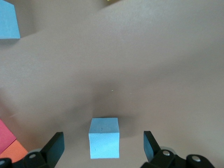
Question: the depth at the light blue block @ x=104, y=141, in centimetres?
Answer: approx. 26.5 centimetres

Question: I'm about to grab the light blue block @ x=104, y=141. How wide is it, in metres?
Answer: approx. 0.059 metres

